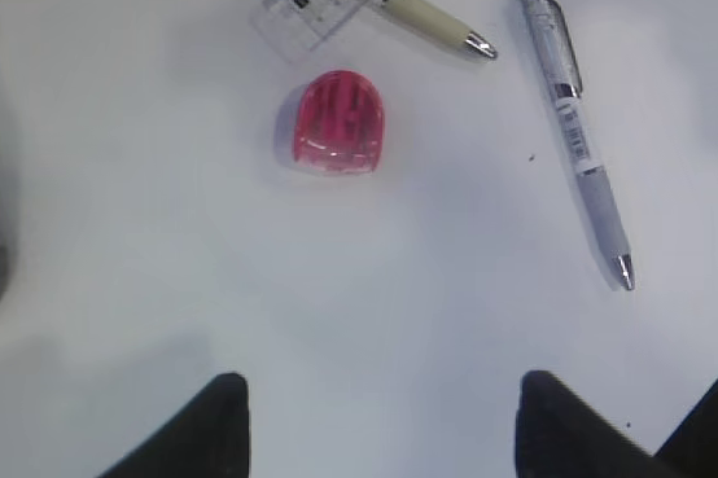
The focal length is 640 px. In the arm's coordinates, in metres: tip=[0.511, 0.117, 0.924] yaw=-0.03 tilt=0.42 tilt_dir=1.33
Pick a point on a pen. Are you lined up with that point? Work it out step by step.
Pen: at (546, 18)
Going straight down, the gripper lands at: (347, 339)
Error right in the picture ≈ 0.084 m
Error up in the picture ≈ 0.140 m
Picture right, in the arm's axes = (cos(yaw), sin(yaw)) = (cos(-0.03), sin(-0.03)) = (1.000, -0.030)
Picture up, in the arm's axes = (-sin(yaw), cos(yaw)) = (0.030, 1.000)
Move = error right × picture right + error up × picture up = 0.084 × (1.000, -0.030) + 0.140 × (0.030, 1.000) = (0.088, 0.137) m
New position = tip + move = (0.511, 0.117) + (0.088, 0.137) = (0.599, 0.254) m
Distance to move = √(0.088² + 0.137²) = 0.163 m
Lined up (within 0.02 m)? 0.163 ≥ 0.02, so no
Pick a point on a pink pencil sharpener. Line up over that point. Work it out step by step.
Pink pencil sharpener: at (338, 131)
Going straight down, the gripper lands at: (347, 339)
Error right in the picture ≈ -0.006 m
Error up in the picture ≈ 0.086 m
Picture right, in the arm's axes = (cos(yaw), sin(yaw)) = (cos(-0.03), sin(-0.03)) = (1.000, -0.030)
Picture up, in the arm's axes = (-sin(yaw), cos(yaw)) = (0.030, 1.000)
Move = error right × picture right + error up × picture up = -0.006 × (1.000, -0.030) + 0.086 × (0.030, 1.000) = (-0.003, 0.086) m
New position = tip + move = (0.511, 0.117) + (-0.003, 0.086) = (0.508, 0.203) m
Distance to move = √((-0.003)² + 0.086²) = 0.086 m
Lined up before the move (within 0.02 m)? 0.086 ≥ 0.02, so no
